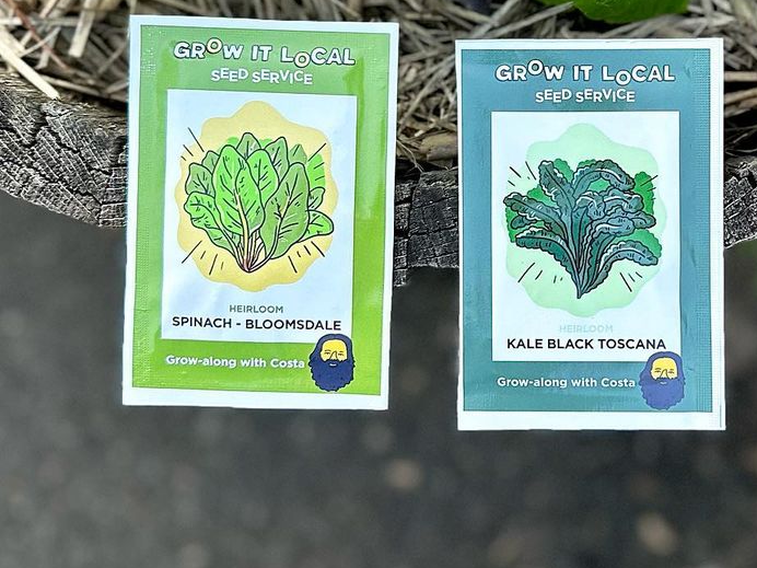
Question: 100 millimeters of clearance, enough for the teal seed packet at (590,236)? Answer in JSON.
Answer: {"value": true}

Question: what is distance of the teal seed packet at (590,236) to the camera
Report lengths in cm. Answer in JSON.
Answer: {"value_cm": 53.8}

